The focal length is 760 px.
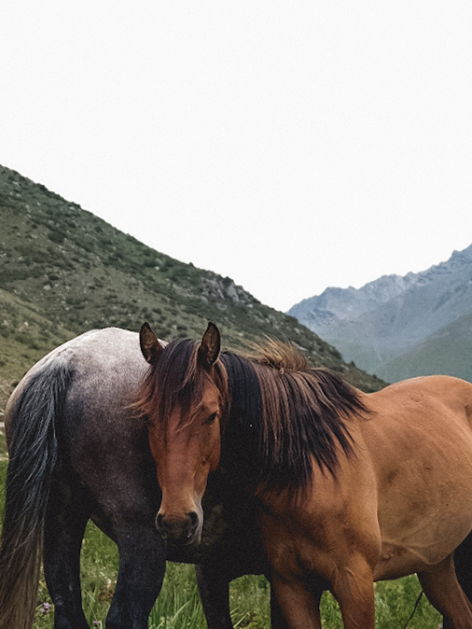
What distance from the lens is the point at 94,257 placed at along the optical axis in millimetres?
51393

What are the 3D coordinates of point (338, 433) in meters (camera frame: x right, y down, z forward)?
(0.57, 0.66, 4.20)

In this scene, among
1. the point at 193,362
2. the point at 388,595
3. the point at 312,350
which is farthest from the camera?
the point at 312,350

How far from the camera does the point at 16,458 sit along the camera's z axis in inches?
157

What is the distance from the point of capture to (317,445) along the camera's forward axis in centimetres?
407

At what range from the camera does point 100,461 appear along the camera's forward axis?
387cm

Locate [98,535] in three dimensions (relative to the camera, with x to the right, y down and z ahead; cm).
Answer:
(-158, 255, 904)

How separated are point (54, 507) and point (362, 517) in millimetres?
1609

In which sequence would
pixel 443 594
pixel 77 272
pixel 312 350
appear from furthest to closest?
pixel 312 350
pixel 77 272
pixel 443 594

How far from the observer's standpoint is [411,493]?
4441mm

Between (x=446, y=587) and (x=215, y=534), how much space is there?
1875 millimetres

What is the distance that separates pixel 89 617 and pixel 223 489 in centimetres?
171

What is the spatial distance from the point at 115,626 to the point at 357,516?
1323 millimetres

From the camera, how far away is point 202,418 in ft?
11.7

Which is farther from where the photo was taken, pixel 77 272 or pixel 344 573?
pixel 77 272

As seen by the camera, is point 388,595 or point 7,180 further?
point 7,180

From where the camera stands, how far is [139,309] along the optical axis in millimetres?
43961

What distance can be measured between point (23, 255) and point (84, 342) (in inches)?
1722

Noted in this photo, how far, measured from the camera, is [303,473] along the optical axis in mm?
3955

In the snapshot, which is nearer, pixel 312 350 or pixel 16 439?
pixel 16 439

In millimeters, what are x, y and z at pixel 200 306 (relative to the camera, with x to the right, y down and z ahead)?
(-2484, -558, 53789)

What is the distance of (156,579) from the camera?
378 centimetres

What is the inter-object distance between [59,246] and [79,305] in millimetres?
8547
